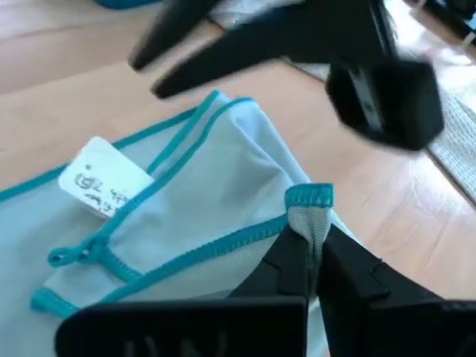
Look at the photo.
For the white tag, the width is 1.4in.
